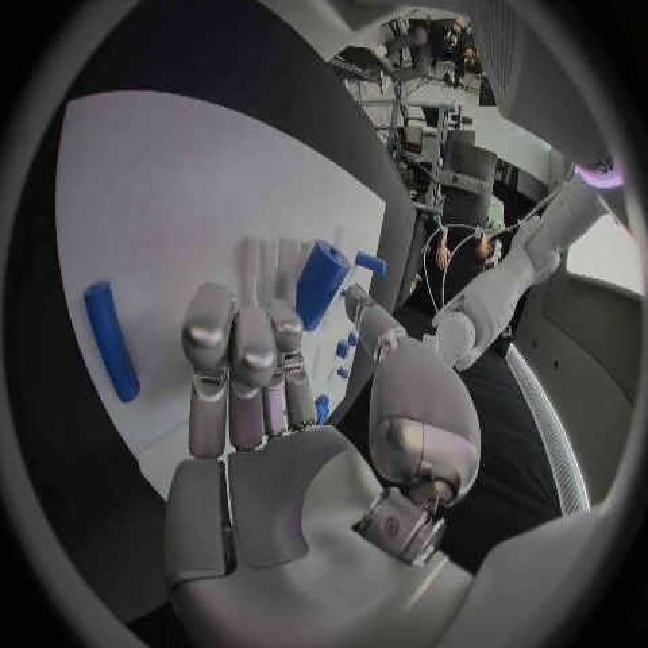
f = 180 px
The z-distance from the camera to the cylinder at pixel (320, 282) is 15.2 cm.
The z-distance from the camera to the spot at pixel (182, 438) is 10.9 cm.
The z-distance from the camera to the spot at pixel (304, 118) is 11.4 cm.
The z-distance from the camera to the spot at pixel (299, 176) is 13.2 cm.
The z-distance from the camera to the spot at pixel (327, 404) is 32.2 cm.
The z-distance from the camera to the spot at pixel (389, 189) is 30.5 cm.
